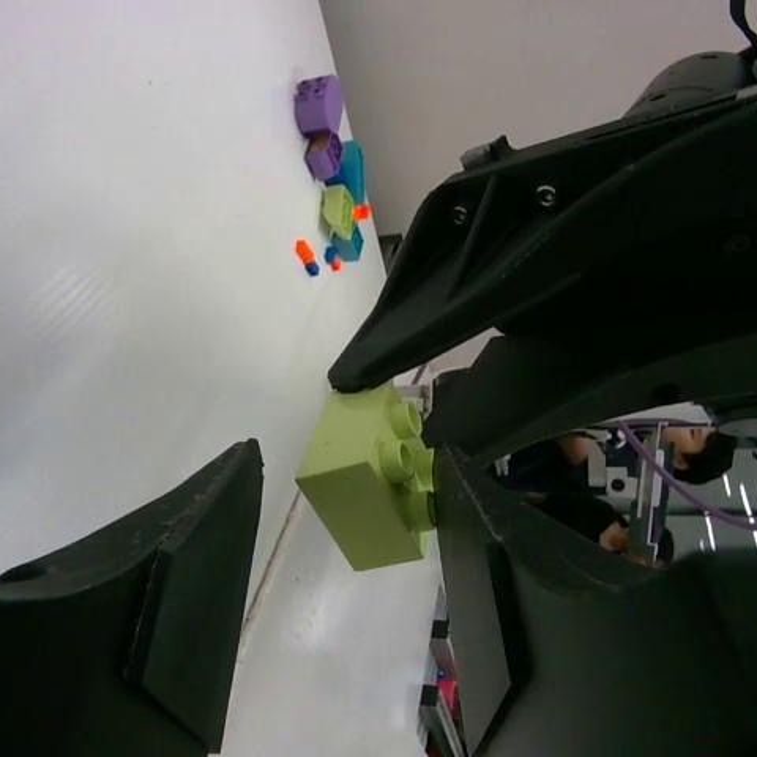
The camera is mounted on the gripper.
Operator: The tiny lime-green plastic brick @ 363,477 is how far from the camera? Tell me briefly.
Robot: 0.136 m or so.
